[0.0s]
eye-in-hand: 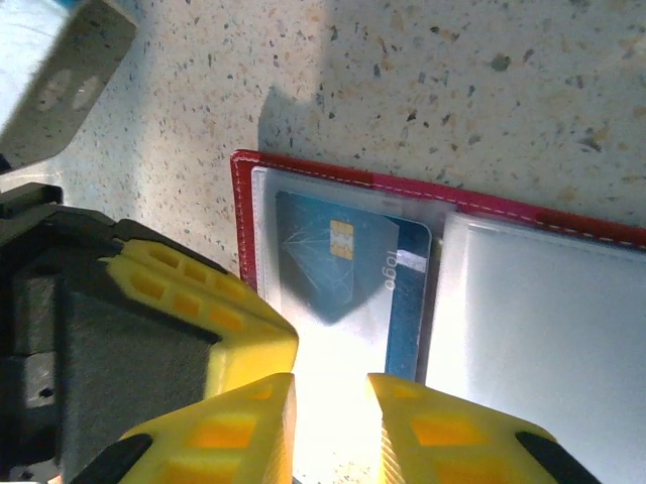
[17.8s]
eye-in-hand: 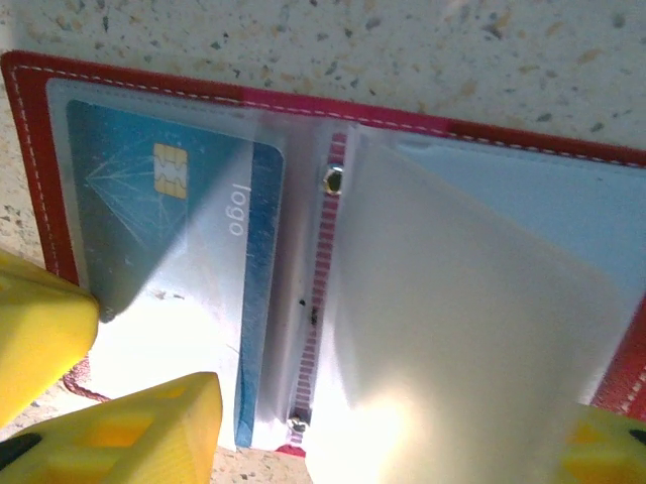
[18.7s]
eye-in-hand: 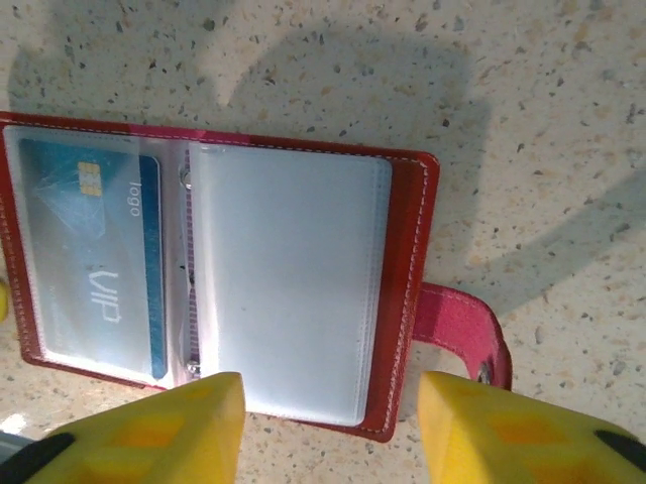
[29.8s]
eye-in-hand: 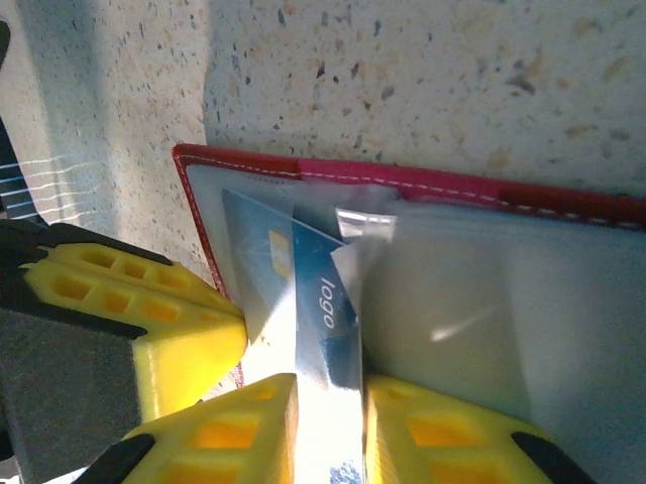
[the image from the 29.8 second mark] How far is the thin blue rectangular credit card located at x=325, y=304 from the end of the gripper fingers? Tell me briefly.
Around 2.2 centimetres, I'd say.
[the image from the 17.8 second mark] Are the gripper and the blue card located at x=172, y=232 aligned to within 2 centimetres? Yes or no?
No
